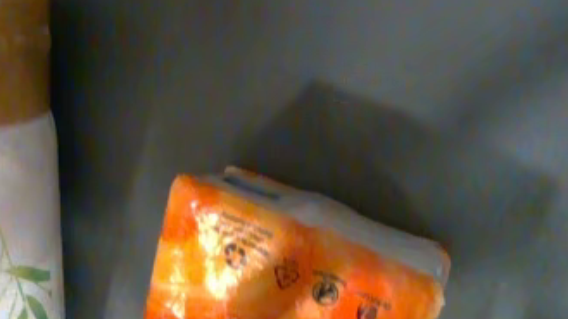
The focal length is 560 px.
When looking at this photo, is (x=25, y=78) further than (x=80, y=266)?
No

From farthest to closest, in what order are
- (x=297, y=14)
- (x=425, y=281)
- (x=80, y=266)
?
(x=80, y=266) > (x=297, y=14) > (x=425, y=281)

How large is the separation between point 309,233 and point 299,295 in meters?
0.011

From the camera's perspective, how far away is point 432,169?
108 millimetres

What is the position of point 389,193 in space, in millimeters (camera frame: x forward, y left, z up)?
(111, -21, -7)

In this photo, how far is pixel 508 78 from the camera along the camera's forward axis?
0.101 metres

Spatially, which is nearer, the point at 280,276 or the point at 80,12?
the point at 280,276

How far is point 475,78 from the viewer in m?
0.103

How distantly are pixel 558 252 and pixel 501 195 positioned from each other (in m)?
0.015

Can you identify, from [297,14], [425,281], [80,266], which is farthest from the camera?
[80,266]

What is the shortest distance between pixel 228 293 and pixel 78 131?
0.062 metres

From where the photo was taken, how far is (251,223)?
0.320 feet

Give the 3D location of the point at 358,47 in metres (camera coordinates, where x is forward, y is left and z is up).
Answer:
(0.110, -0.014, 0.021)

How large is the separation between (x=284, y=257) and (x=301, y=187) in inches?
0.99

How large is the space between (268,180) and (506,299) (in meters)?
0.052

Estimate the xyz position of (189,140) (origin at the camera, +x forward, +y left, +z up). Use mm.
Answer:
(126, 21, 4)

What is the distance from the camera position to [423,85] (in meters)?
0.106

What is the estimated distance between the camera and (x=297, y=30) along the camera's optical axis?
0.375ft

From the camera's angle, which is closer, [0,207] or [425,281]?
[425,281]

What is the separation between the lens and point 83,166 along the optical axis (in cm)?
13.7

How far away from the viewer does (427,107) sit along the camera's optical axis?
107mm

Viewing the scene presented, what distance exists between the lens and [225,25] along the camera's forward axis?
12.0 centimetres

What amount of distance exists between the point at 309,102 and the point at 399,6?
0.99 inches
